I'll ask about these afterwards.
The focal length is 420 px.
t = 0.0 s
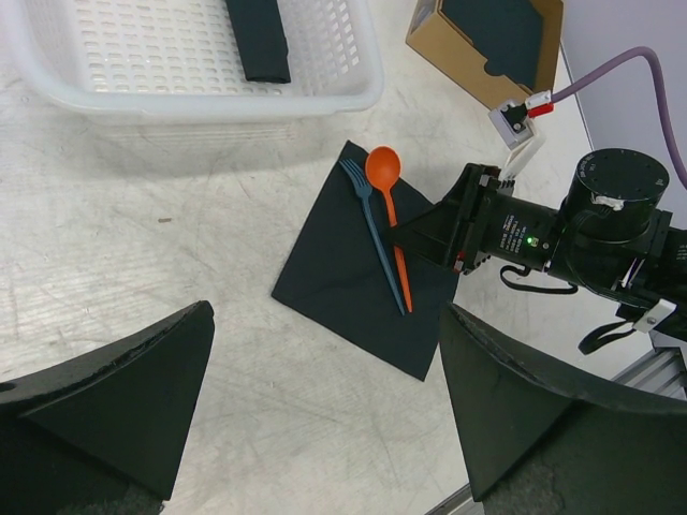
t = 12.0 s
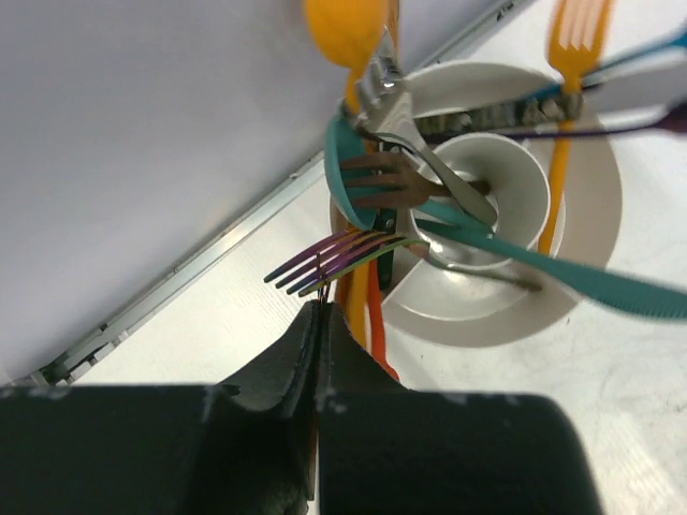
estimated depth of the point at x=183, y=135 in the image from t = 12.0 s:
22 cm
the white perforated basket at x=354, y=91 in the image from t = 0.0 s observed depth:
37 cm
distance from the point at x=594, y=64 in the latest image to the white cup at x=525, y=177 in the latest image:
6 cm
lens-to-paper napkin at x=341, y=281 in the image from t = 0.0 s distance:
43 cm
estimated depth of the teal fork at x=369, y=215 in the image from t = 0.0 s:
45 cm
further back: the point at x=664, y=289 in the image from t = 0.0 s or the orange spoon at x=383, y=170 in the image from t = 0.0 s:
The orange spoon at x=383, y=170 in the image from t = 0.0 s
